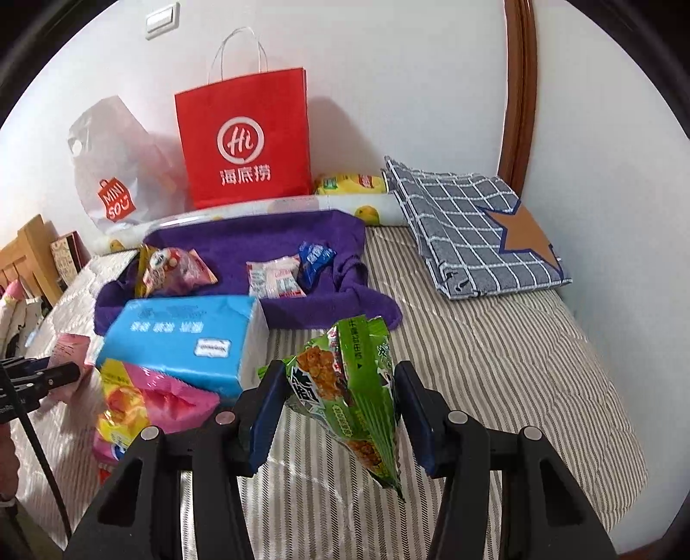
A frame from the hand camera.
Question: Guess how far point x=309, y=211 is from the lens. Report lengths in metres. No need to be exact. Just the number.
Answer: 0.39

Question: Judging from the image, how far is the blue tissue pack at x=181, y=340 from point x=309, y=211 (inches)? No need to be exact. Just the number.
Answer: 11

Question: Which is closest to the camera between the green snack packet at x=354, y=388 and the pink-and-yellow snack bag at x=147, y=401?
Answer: green snack packet

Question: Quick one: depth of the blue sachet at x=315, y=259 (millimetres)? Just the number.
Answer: 314

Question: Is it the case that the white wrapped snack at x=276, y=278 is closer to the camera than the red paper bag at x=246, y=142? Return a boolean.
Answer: true

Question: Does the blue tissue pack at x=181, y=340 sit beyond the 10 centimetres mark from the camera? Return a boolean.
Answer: true

